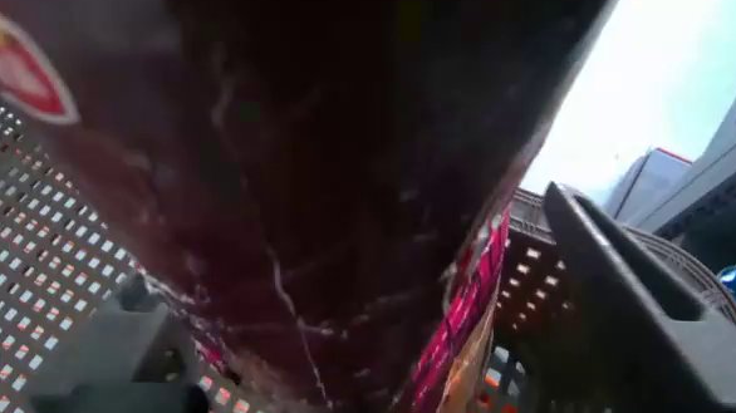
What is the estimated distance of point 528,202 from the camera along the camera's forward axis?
162 millimetres

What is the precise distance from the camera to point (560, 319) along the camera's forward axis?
0.182 metres

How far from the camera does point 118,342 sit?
77 mm

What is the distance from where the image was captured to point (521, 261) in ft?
0.573

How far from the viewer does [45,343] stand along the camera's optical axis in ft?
0.717

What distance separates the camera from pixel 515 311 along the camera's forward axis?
0.195 meters

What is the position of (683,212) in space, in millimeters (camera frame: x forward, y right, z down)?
(497, 382, 8)

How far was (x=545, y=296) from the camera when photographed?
181 millimetres

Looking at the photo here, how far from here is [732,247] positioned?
0.449 metres

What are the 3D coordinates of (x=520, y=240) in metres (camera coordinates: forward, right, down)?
(0.168, 0.063, 0.014)

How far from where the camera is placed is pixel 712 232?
0.466 meters
